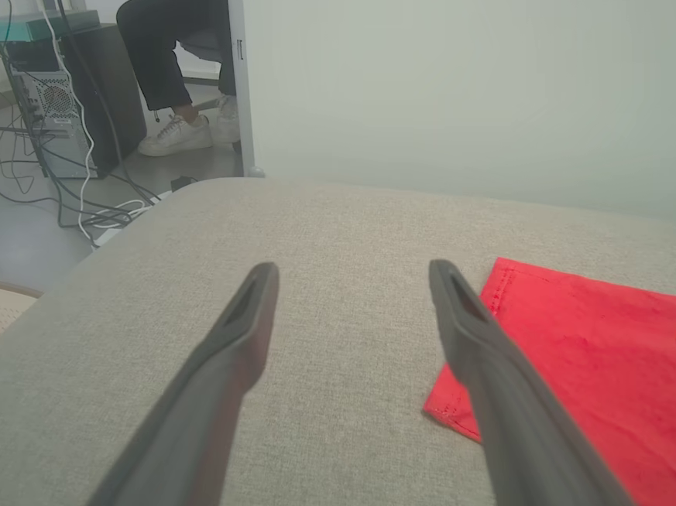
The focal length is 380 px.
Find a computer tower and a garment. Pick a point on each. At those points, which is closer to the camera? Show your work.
Computer tower: at (39, 81), depth ≈ 113.3 cm
Garment: at (177, 9), depth ≈ 135.5 cm
Compare the depths: 113.3 < 135.5
Closer to the camera: computer tower
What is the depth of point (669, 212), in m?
0.789
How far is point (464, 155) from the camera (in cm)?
79.5
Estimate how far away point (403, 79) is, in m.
0.731
